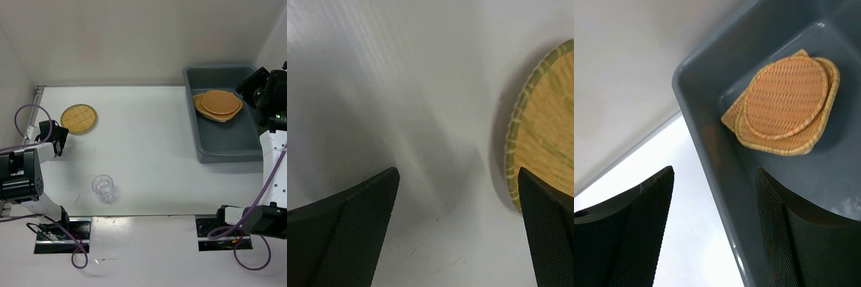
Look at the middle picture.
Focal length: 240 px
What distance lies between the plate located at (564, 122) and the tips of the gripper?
approx. 0.134 m
